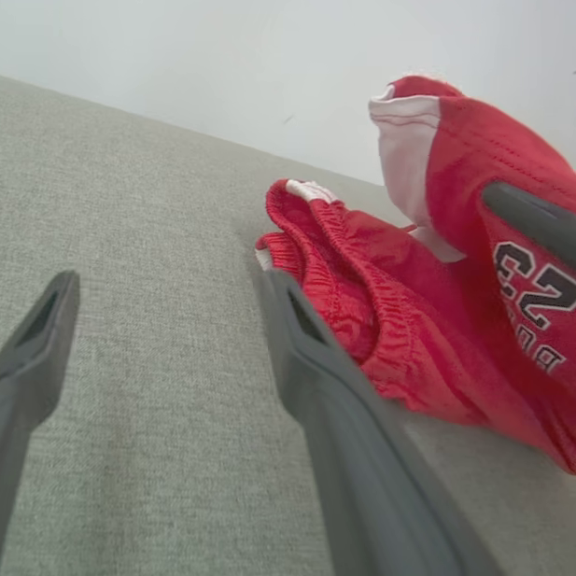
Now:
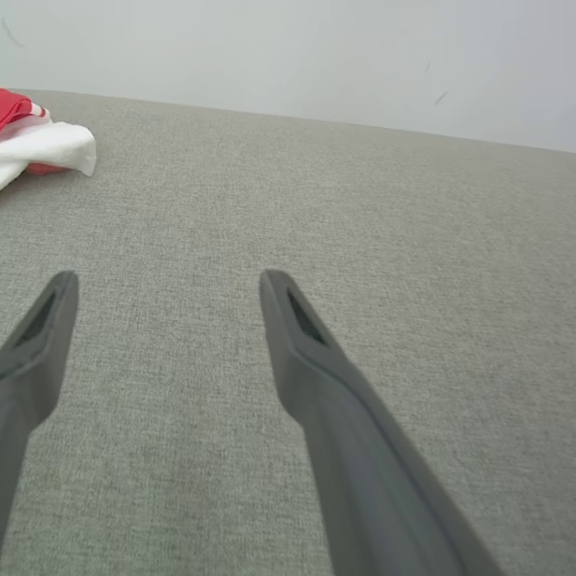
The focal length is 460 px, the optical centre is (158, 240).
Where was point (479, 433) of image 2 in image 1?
[266, 519]
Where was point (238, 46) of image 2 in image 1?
[94, 29]
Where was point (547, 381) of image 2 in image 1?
hidden
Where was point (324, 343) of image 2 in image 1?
on the gripper
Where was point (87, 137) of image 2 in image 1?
out of view
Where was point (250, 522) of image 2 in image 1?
out of view
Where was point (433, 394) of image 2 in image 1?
[223, 472]
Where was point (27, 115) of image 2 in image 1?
out of view
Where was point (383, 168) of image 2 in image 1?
[216, 188]
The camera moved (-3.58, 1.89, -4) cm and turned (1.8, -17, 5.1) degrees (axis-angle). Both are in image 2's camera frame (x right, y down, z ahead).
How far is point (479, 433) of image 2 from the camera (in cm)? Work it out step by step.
In image 1: (266, 519)
Lens distortion: too large to triangulate
Estimated depth: about 17.0 cm
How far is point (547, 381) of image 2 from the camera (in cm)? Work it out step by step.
In image 1: hidden, so can't triangulate
Estimated depth: about 18.8 cm
